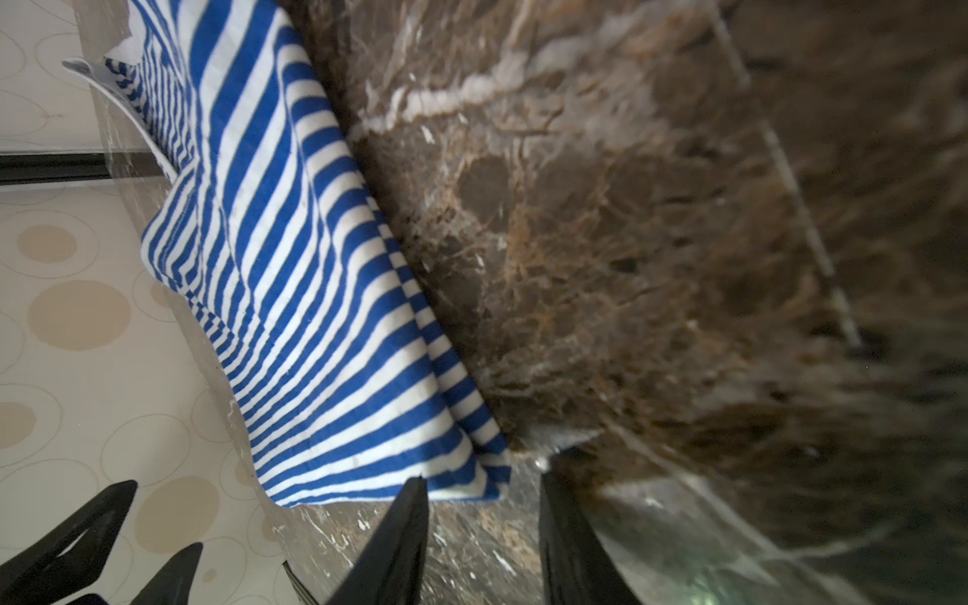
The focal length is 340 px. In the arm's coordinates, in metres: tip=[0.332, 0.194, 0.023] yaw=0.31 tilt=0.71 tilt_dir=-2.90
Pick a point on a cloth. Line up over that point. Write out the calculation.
Cloth: at (267, 238)
Spot straight below the gripper: (489, 489)
Error right in the image ≈ -0.106 m
Error up in the image ≈ 0.052 m
Image right, in the arm's axes = (cos(yaw), sin(yaw)) = (cos(0.31), sin(0.31)) = (0.952, 0.305)
Image up, in the arm's axes = (-sin(yaw), cos(yaw)) = (-0.305, 0.952)
Move = error right × image right + error up × image up = -0.106 × (0.952, 0.305) + 0.052 × (-0.305, 0.952) = (-0.117, 0.017) m
Target = tip + move = (0.332, 0.194) + (-0.117, 0.017) = (0.215, 0.211) m
Distance to move = √((-0.117)² + 0.017²) = 0.118 m
Lined up already (within 0.02 m)? 0.118 ≥ 0.02, so no
